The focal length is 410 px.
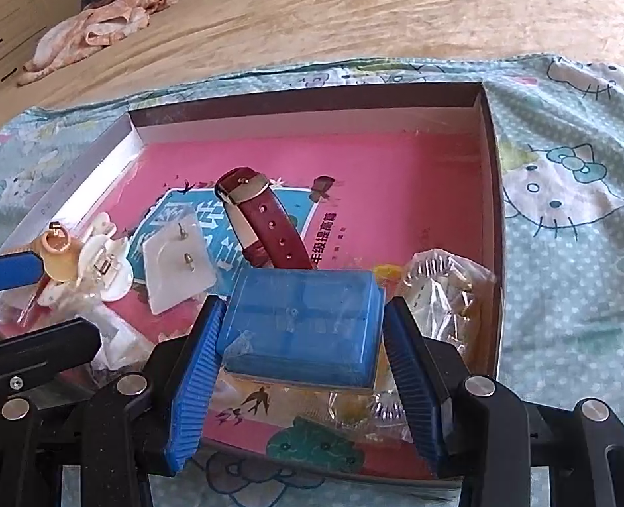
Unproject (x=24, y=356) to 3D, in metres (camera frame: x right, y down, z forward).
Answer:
(-0.097, 0.038, 0.111)

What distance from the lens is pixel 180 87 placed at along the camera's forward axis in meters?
0.416

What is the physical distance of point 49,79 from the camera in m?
0.754

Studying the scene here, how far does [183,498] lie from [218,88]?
0.368 metres

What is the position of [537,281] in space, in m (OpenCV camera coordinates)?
(0.105, 0.016, 0.169)

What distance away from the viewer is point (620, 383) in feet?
0.400

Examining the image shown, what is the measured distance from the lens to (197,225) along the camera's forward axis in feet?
0.745

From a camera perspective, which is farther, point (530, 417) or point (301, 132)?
point (301, 132)

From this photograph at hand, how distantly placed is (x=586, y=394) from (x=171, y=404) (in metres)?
0.147

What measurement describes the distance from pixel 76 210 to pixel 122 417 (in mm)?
277

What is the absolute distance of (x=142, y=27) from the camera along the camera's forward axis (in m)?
0.809

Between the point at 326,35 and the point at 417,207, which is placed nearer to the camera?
the point at 417,207

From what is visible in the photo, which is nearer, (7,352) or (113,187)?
(7,352)

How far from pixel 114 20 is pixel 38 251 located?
956 mm

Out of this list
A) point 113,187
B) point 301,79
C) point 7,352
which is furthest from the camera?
point 301,79

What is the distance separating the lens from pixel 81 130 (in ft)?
1.389

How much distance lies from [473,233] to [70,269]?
22.2cm

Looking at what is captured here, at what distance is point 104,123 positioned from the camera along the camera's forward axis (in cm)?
41.3

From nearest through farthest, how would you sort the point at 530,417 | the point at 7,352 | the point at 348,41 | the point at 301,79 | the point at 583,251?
the point at 530,417 < the point at 7,352 < the point at 583,251 < the point at 301,79 < the point at 348,41

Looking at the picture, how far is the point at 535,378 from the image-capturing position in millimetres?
141

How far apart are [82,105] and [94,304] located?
16.66 inches

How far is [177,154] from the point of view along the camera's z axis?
317mm

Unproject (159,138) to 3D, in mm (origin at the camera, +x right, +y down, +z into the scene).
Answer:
(-137, -101, 336)
